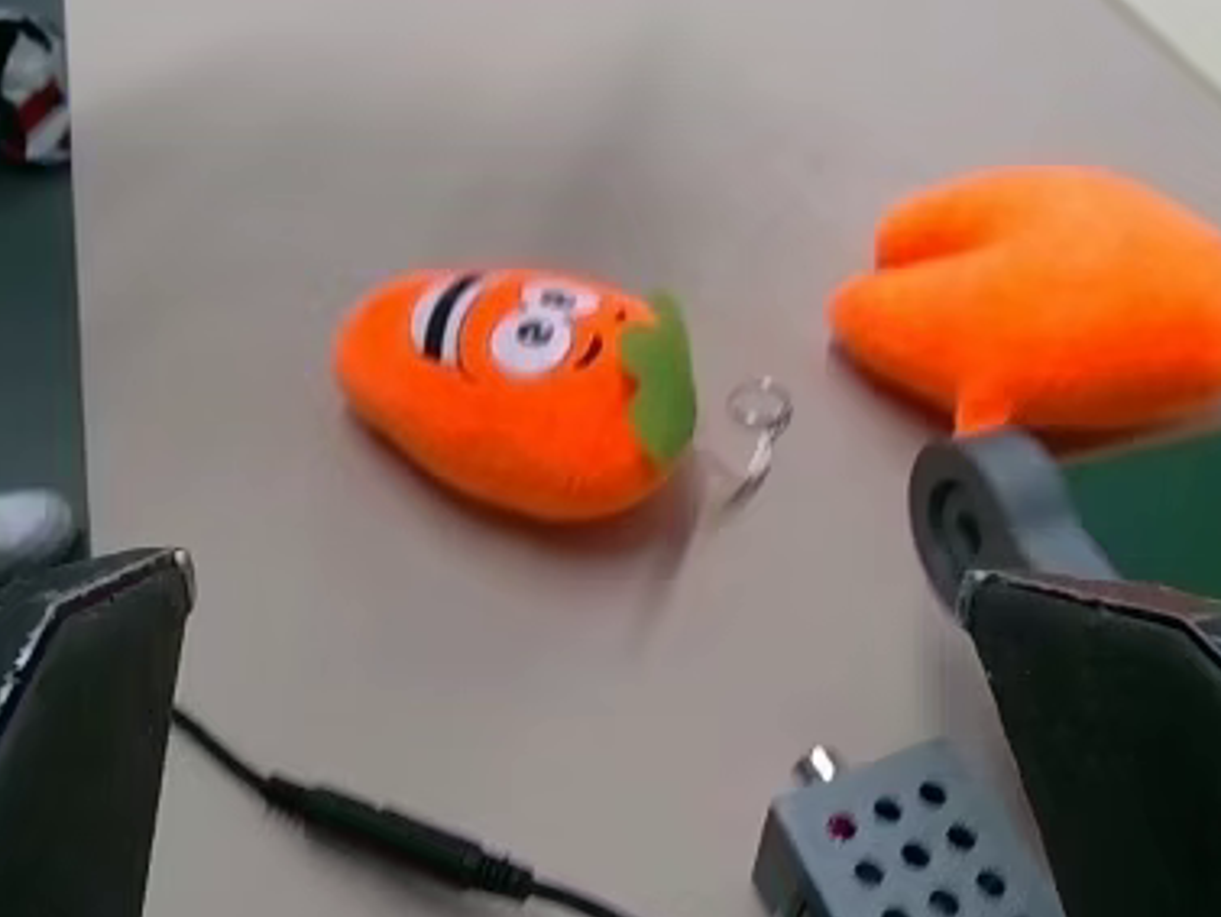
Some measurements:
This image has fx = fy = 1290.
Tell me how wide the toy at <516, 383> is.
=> It's about 6.1 centimetres across.
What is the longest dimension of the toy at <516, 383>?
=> close to 8.6 centimetres
